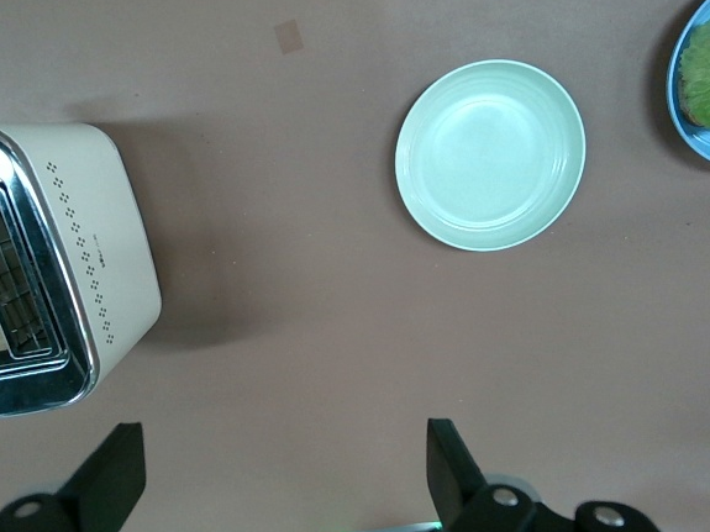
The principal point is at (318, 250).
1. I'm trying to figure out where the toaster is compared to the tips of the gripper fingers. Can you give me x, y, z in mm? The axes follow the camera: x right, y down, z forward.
[-212, -102, 206]
